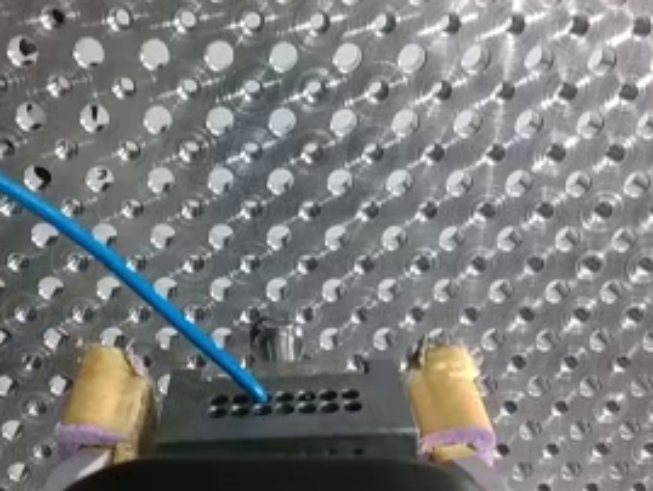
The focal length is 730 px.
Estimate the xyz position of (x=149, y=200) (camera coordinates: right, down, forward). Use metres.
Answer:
(-0.070, -0.018, 0.284)

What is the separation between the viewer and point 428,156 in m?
0.293

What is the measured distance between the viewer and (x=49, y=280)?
29.2cm

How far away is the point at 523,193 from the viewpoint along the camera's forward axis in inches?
11.95

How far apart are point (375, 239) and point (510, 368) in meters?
0.091

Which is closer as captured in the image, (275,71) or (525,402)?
(275,71)

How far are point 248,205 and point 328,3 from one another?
0.081 meters

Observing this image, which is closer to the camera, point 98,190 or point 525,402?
point 98,190

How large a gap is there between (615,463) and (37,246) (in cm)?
28.6

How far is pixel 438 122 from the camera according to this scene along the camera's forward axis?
11.32 inches

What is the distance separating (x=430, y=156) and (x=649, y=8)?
9.3cm

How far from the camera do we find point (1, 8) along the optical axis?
0.822 ft

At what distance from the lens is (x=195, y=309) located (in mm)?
305

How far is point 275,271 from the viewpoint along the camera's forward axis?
0.302 metres

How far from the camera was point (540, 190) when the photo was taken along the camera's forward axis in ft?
0.997

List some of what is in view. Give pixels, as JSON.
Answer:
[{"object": "black connector", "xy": [285, 421]}, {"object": "blue cable", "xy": [30, 202]}]

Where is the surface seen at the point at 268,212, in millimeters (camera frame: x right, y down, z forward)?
(-23, -13, 292)
